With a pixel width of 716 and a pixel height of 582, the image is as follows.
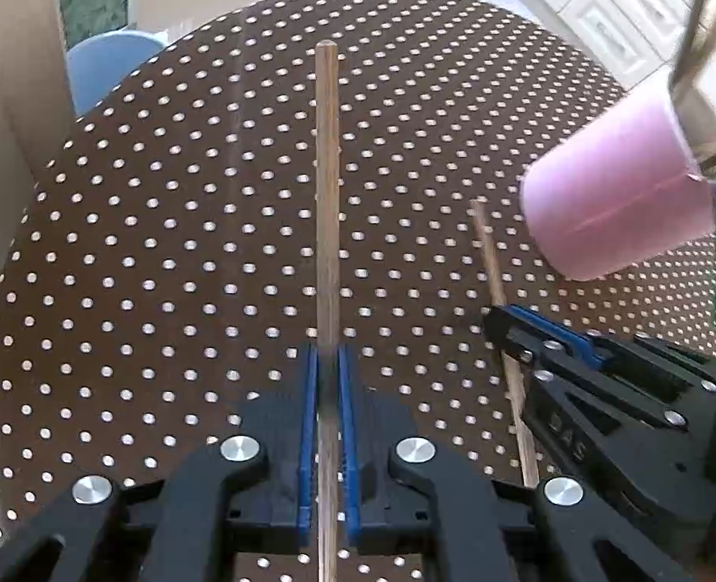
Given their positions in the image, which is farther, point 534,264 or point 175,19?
point 175,19

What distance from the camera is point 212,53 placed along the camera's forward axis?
196mm

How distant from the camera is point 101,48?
62.5cm

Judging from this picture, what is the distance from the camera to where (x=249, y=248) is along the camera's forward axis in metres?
0.182

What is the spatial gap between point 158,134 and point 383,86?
4.63 inches

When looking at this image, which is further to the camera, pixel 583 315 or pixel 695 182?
pixel 583 315

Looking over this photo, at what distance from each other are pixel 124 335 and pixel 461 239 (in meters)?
0.155

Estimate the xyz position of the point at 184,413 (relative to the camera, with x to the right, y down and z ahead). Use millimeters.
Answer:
(-61, 45, 159)

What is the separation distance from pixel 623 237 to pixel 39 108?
33.5cm

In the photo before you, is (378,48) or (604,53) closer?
(378,48)

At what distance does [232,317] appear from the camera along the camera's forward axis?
17.4 centimetres

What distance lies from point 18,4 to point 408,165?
21.0cm

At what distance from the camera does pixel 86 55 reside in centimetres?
61.2

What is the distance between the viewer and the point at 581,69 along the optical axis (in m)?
0.318

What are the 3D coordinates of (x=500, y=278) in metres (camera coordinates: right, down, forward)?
(0.070, -0.005, 0.228)

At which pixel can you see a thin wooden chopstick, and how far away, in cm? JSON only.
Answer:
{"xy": [326, 193], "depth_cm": 12.1}

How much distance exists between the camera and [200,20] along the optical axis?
0.962m

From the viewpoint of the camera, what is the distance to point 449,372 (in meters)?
0.205
